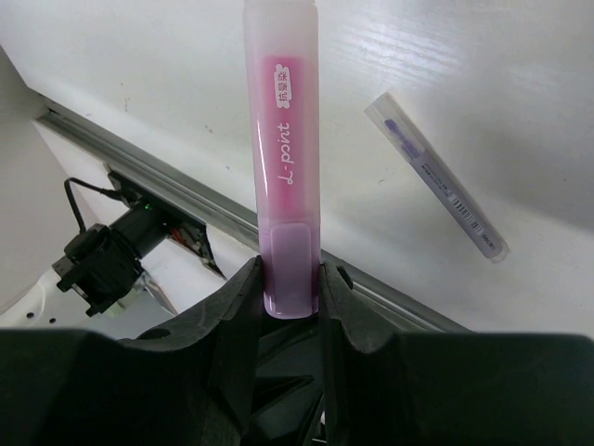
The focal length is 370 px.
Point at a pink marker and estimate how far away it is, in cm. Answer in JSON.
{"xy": [281, 27], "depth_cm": 10.5}
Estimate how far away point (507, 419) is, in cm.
2.9
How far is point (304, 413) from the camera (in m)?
0.165
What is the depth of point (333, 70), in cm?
20.2
